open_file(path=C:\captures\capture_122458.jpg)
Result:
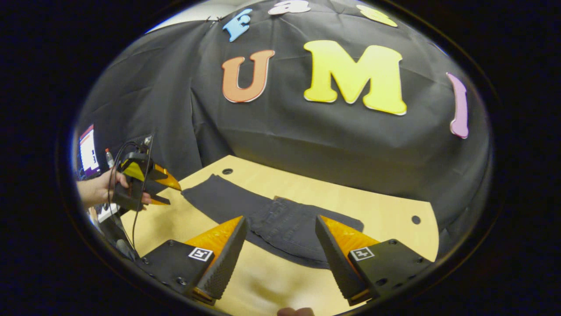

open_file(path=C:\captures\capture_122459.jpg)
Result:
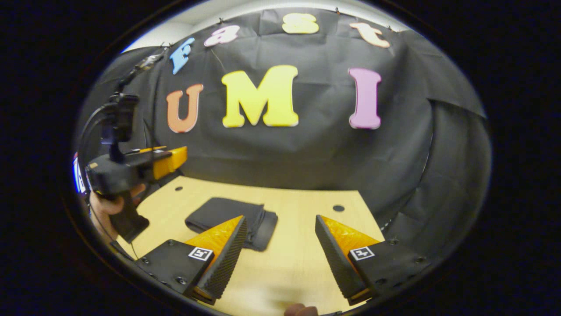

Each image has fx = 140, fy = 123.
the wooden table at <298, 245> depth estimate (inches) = 15.0
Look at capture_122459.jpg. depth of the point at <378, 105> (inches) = 18.2
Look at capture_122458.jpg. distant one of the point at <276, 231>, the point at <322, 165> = point at <322, 165>
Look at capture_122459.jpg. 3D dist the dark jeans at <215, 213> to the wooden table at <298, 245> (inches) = 12.9
